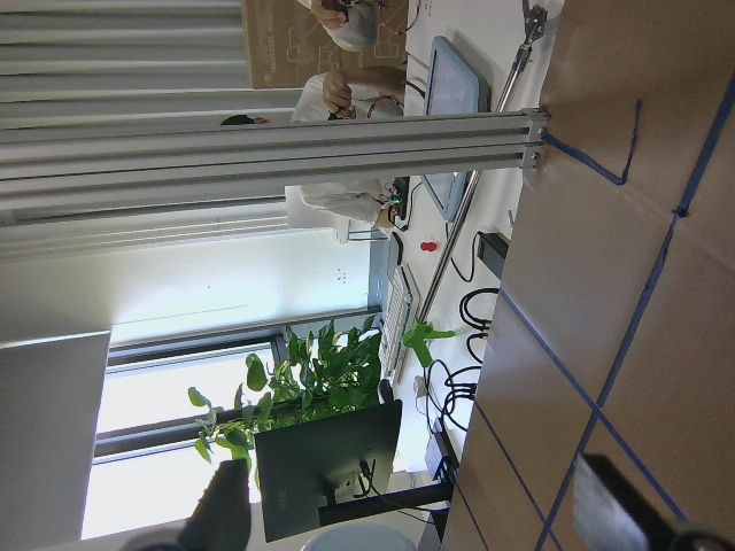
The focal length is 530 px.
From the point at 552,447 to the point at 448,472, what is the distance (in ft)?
1.923

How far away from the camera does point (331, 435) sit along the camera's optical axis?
3.642 ft

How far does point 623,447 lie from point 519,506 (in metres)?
0.310

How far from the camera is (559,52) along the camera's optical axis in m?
0.585

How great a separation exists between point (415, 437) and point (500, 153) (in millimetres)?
1081

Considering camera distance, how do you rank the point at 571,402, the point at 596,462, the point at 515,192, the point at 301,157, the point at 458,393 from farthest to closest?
the point at 458,393 > the point at 515,192 > the point at 571,402 > the point at 301,157 > the point at 596,462

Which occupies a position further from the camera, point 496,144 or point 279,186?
point 496,144

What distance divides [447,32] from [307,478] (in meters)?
0.969

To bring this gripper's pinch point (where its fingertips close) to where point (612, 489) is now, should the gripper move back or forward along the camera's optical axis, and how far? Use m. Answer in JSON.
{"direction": "back", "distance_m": 0.036}

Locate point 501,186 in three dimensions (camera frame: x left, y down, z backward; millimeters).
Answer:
(-210, -141, -875)

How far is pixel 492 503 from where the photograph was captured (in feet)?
3.035

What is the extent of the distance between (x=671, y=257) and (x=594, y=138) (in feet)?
0.496

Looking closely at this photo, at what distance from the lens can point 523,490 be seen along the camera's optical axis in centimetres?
80.4

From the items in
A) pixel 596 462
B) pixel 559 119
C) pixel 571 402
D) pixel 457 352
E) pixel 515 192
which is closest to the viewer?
pixel 596 462

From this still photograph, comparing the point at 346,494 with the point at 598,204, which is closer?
the point at 598,204

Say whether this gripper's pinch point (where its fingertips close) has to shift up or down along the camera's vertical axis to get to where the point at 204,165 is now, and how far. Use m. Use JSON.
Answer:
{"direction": "up", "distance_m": 0.167}

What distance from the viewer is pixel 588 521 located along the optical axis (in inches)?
5.37

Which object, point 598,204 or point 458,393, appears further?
point 458,393

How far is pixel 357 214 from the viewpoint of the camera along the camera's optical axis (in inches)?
68.87

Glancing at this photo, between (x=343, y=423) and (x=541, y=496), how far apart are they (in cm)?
45.9

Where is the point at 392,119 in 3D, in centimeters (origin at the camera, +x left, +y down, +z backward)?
(-2.0, -16.7, -58.3)

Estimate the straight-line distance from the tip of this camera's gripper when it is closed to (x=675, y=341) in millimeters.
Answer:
415

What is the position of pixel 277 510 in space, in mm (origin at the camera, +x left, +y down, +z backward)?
(223, 550, -1224)

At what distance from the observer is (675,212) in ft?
1.505

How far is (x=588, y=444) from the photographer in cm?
63.0

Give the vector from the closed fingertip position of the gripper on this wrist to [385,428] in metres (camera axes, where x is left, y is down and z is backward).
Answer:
(-0.014, 0.283, -1.004)

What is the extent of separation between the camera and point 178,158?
1.716ft
